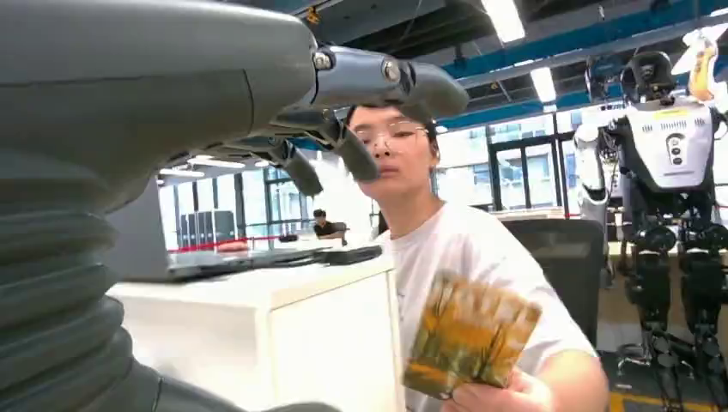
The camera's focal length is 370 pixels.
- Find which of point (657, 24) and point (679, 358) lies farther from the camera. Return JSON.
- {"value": "point (657, 24)"}
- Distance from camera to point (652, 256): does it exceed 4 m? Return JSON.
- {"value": false}
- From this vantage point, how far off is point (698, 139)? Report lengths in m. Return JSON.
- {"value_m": 1.39}
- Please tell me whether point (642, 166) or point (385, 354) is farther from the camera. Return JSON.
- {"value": "point (642, 166)"}
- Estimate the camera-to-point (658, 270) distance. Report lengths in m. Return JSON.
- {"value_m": 1.56}
